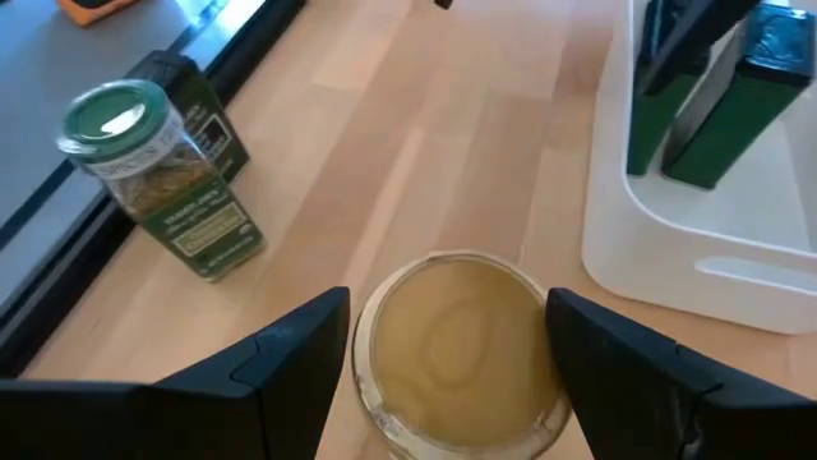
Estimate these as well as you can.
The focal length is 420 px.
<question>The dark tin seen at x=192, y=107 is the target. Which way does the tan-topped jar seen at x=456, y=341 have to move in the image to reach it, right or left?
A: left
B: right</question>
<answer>A</answer>
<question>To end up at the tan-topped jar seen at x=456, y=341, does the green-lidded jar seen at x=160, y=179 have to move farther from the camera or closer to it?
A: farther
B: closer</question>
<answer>B</answer>
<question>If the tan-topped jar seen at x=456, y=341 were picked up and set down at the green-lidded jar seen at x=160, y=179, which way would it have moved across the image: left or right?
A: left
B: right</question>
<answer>A</answer>
